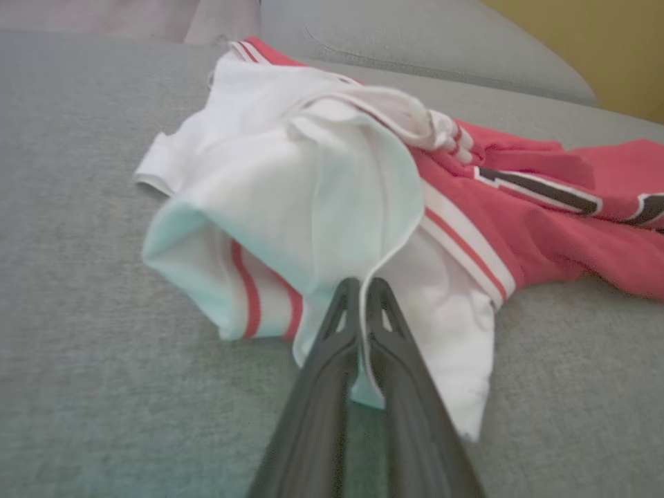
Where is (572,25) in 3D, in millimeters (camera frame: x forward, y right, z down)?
(664, 504, -474)

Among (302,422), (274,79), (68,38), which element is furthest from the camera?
(68,38)

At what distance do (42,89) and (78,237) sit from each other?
0.120 metres

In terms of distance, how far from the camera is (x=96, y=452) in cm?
8.2

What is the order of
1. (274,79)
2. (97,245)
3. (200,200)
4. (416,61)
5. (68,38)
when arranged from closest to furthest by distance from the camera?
(200,200) → (97,245) → (274,79) → (68,38) → (416,61)

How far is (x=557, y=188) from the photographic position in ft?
0.425

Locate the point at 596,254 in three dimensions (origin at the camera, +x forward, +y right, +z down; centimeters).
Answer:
(12.3, 10.5, 0.2)

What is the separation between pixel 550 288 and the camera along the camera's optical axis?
0.443ft

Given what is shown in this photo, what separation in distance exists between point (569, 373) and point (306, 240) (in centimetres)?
10.5

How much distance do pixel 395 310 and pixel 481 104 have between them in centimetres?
26.8

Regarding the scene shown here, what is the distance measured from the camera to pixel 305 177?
9.0cm

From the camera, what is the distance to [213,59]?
247 millimetres

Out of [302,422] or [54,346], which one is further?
[54,346]

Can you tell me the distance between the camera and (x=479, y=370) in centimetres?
9.3

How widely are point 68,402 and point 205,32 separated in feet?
4.886

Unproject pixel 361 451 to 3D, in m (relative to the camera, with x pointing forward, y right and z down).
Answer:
(0.089, 0.008, 0.056)

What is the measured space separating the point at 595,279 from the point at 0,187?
0.248 metres

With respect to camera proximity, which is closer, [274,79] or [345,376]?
[345,376]

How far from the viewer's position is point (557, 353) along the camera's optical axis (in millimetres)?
116

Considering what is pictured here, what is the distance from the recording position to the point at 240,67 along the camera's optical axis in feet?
0.614

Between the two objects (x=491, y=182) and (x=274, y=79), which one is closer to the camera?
(x=491, y=182)

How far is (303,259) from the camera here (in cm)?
9.4

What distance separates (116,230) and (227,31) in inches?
58.40
